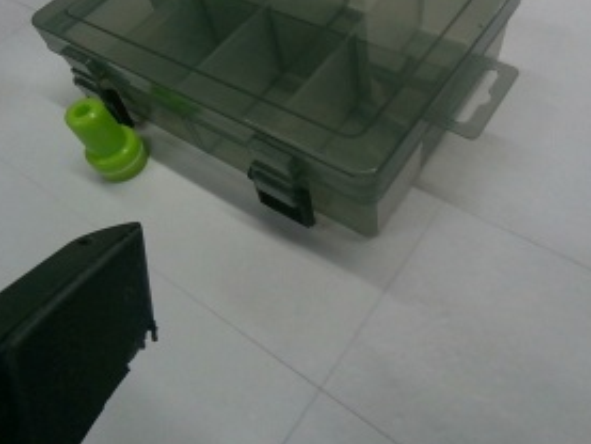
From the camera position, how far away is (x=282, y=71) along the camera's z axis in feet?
0.812

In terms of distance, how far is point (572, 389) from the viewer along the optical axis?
5.92 inches

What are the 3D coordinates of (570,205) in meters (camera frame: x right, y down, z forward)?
(0.115, -0.007, 0.183)

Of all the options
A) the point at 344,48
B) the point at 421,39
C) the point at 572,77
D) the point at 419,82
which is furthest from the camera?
the point at 421,39

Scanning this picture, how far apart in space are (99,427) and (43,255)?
87 millimetres

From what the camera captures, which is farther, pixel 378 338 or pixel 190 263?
pixel 190 263

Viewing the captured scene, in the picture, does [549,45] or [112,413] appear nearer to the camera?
[112,413]

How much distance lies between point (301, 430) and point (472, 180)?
123 mm

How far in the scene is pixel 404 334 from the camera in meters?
0.171

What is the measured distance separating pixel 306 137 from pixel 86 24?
13.6 centimetres

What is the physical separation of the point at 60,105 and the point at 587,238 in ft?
0.912

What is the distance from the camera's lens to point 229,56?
0.213 metres

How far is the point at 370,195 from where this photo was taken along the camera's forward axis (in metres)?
0.158

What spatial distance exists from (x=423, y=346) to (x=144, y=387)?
0.106 meters

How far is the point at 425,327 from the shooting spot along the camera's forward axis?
0.171 m

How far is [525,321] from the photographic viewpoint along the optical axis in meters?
0.165

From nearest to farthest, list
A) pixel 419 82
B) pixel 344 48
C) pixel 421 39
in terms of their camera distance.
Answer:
pixel 419 82 → pixel 344 48 → pixel 421 39

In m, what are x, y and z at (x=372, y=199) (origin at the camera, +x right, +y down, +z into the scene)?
(0.027, -0.008, 0.160)

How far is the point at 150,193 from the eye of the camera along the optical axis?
0.229 metres

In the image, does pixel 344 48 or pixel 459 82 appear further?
pixel 344 48

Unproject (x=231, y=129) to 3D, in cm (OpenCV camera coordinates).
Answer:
(-2.4, -3.6, 18.2)

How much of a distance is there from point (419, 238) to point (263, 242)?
0.066 metres

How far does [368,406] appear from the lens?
161mm
